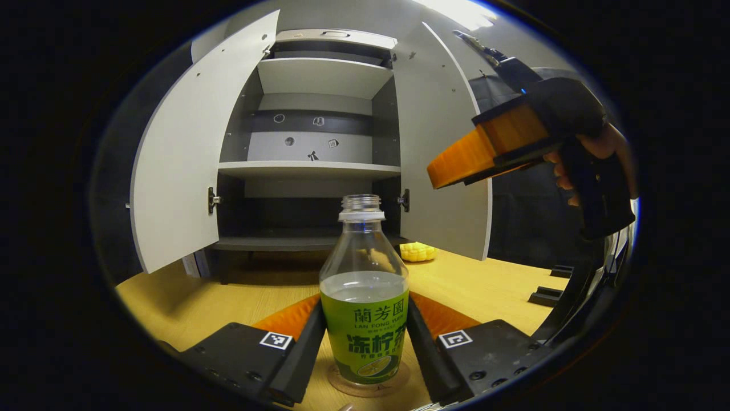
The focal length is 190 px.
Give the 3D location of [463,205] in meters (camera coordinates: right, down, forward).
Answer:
(0.168, -0.003, 0.275)

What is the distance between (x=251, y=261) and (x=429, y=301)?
0.651 m

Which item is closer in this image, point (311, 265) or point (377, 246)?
point (377, 246)

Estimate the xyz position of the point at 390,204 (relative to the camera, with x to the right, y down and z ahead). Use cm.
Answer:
(7.9, -1.1, 53.6)

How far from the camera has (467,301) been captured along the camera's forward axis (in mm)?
315

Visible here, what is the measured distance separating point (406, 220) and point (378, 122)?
46.6 centimetres

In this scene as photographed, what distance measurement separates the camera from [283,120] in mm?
601

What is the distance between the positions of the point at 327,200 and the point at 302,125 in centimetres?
35.7

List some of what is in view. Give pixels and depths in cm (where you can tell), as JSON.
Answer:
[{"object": "wooden table", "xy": [490, 285], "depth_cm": 36.7}, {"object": "bottle", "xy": [364, 297], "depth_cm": 9.3}, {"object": "round coaster", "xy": [367, 386]}]

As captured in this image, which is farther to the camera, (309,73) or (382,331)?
(309,73)

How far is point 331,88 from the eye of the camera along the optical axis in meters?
0.609

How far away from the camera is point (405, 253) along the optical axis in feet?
1.921

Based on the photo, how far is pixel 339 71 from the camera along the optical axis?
49.5cm

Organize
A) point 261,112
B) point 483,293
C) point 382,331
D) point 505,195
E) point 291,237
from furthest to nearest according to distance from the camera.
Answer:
point 505,195
point 261,112
point 291,237
point 483,293
point 382,331

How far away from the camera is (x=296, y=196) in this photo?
624 mm

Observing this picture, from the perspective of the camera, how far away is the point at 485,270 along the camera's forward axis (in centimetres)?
46.1

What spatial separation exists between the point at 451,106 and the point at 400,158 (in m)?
0.220

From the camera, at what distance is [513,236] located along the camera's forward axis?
0.788 meters
